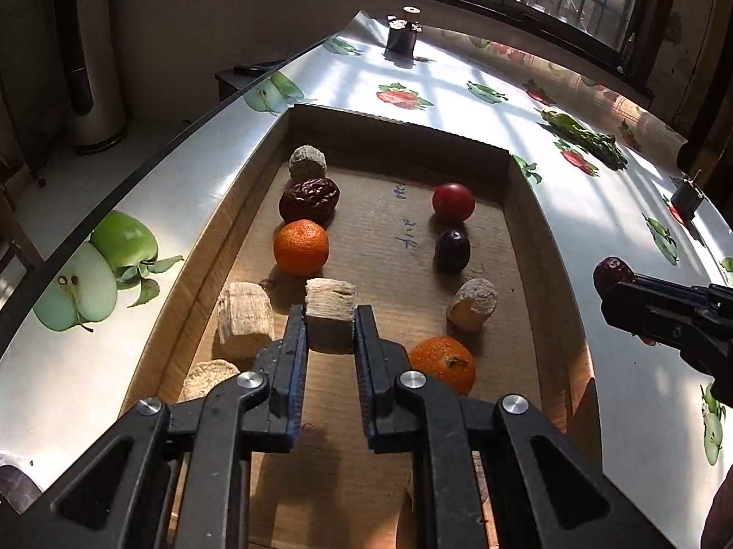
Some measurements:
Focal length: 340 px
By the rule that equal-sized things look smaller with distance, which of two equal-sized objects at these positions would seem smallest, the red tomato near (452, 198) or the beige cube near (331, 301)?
the red tomato

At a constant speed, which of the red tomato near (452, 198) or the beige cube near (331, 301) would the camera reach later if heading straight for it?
the red tomato

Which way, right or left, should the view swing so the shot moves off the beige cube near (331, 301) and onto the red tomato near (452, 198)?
right

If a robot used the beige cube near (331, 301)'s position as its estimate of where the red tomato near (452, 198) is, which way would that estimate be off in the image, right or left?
left

